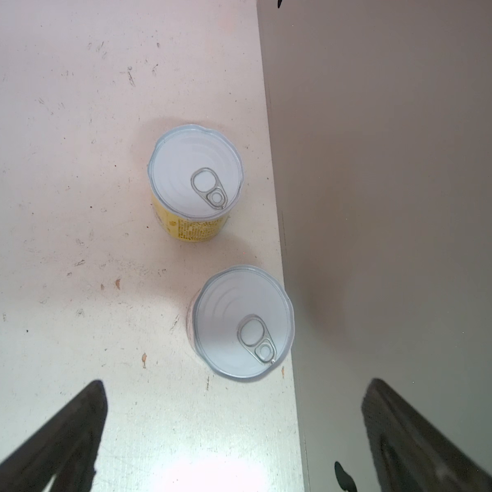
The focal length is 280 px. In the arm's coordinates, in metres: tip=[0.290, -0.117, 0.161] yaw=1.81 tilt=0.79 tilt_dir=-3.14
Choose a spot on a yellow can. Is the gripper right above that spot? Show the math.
Yellow can: at (197, 175)
Going straight down, the gripper lands at: (190, 360)
Error right in the picture ≈ -0.006 m, after correcting for the viewing angle (in raw pixels, the point is right of the landing spot)
Error up in the picture ≈ 0.129 m
Picture right, in the arm's axes = (cos(yaw), sin(yaw)) = (cos(1.81), sin(1.81)) = (-0.237, 0.972)
Picture up, in the arm's axes = (-sin(yaw), cos(yaw)) = (-0.972, -0.237)
Move = error right * picture right + error up * picture up = -0.006 * (-0.237, 0.972) + 0.129 * (-0.972, -0.237) = (-0.124, -0.036) m
Target = tip + move = (0.290, -0.117) + (-0.124, -0.036) = (0.166, -0.153) m
Length of the move = sqrt((-0.124)^2 + (-0.036)^2) = 0.129 m
Lined up (within 0.02 m)? 0.129 >= 0.02, so no
